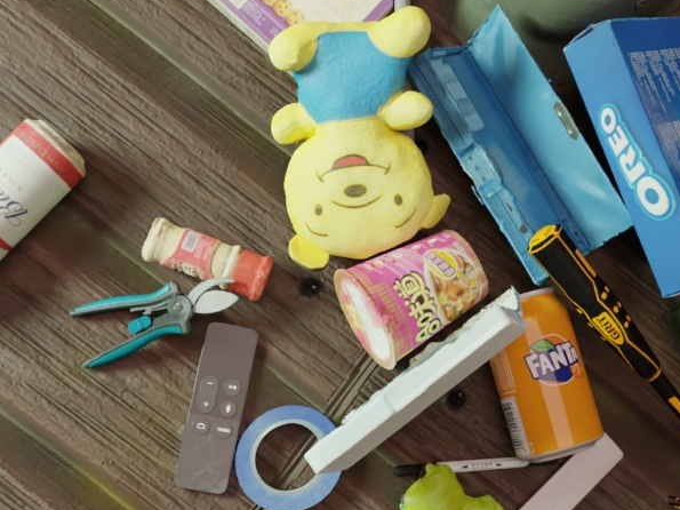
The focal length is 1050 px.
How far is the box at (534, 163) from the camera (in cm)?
92.9
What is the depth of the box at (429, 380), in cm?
84.9
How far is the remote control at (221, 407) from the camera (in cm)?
91.4
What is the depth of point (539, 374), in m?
0.884
